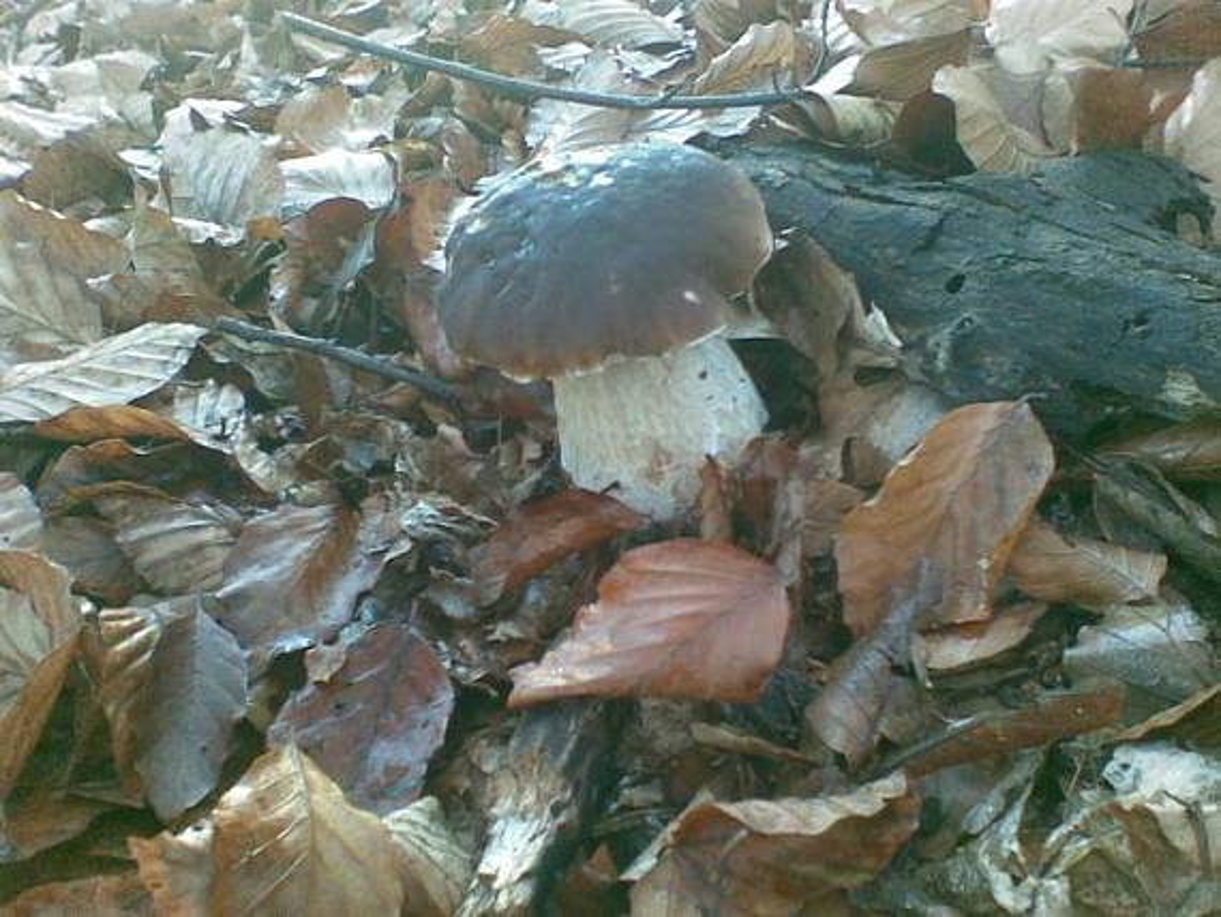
Does the mushroom seen at 617,307 measure less than 200 mm from side to side? yes
how long the curled dry leaf seen at 669,630 in real life 68 mm
Tell me how long the small stick seen at 530,86 is, end to end. 175 mm
what's the real distance the mushroom seen at 617,307 to the small stick seen at 530,86 179 mm
The curled dry leaf seen at 669,630: how wide? 39 mm
For my lab report, what is the width of the small stick seen at 530,86? 6 mm
Find the distance between the mushroom seen at 617,307 and the camera. 452 mm
